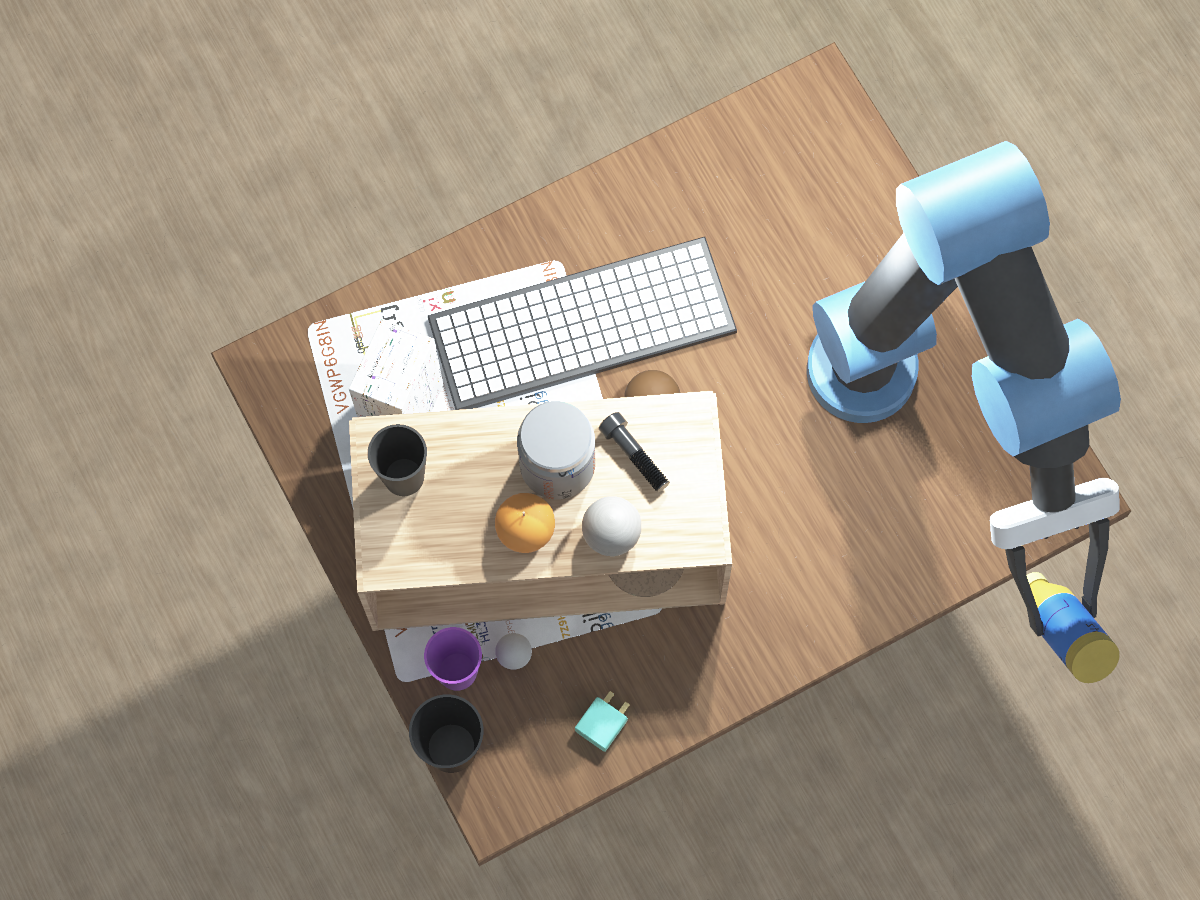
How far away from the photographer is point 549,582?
2.937 meters

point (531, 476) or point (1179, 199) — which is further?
point (1179, 199)

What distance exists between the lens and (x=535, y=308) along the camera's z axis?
3.032 m

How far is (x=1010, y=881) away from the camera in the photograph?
3753mm

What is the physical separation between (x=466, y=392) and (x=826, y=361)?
0.438m

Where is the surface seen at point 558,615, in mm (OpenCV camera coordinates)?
(-49, 196, 2927)

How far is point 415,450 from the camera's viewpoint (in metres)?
2.761

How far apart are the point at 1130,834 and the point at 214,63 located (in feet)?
6.431

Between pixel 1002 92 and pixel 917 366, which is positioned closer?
pixel 917 366

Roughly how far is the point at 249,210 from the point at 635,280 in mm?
1241

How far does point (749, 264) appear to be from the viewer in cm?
306.7

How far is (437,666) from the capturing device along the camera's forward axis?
2894mm

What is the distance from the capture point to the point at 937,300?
100.64 inches

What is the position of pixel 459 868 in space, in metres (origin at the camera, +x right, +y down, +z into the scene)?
(-0.214, 0.637, 3.765)

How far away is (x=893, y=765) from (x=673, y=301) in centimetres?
108.3

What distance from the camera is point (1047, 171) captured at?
4111mm
